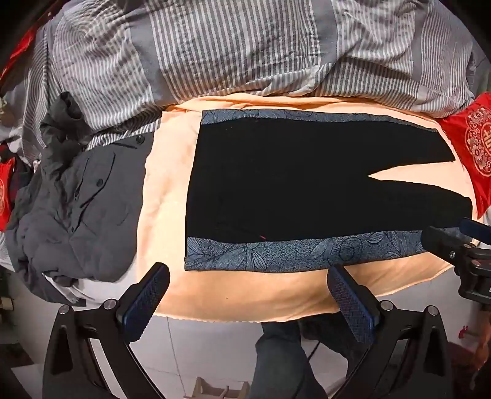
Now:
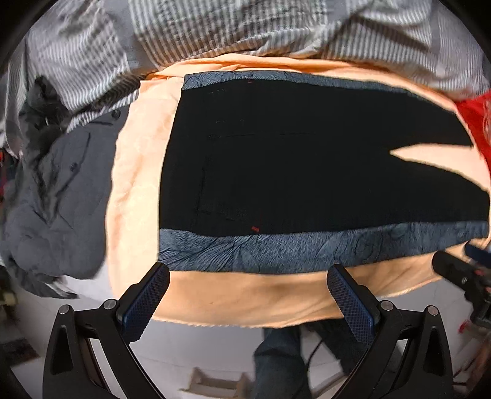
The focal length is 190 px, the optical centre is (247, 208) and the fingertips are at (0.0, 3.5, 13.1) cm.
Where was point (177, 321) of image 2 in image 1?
[192, 318]
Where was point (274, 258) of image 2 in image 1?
[277, 258]
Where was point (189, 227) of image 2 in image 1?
[211, 236]
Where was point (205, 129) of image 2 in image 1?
[222, 160]
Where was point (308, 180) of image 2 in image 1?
[302, 200]
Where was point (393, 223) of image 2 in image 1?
[371, 231]
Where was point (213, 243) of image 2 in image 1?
[231, 248]
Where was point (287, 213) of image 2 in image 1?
[286, 225]
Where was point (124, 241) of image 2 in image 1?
[153, 247]
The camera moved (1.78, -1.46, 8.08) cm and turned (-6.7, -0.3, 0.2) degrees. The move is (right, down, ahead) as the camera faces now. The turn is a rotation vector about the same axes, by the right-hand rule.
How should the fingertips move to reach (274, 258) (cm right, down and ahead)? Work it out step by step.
Match in image 1: (277, 258)
Lens distortion: small
Corrected for the turn = (277, 258) rotated by (6.7, 0.3, -0.2) degrees = (277, 235)
Disparity in y = 235 - 258 = -23 px
Pixels from centre = 235 - 208 = 27 px
Depth = (focal length * move down - pixels from centre * move ahead) / disparity = (190 * (-1.46) - 27 * 8.08) / (-23) = (-277.4 - 218.16) / (-23) = -495.56 / (-23) = 21.5 cm
Right of the camera ~ 3.2 cm
Down from the camera ~ 5.8 cm
Offset = (right, down, depth) - fingertips = (3.2, 5.8, 21.5) - (0.0, 3.5, 13.1) = (3.2, 2.3, 8.4) cm
If I closed now, would that point be between the fingertips? no
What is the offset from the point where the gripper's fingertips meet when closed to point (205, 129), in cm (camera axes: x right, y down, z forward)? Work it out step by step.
Match in image 1: (222, 160)
Lens distortion: too large to triangulate
Estimated depth ~ 27.3 cm
Right of the camera ~ -6.5 cm
Down from the camera ~ -12.3 cm
Offset = (right, down, depth) - fingertips = (-6.5, -12.3, 27.3) - (0.0, 3.5, 13.1) = (-6.5, -15.8, 14.2) cm
If I closed now, would that point be between the fingertips? no
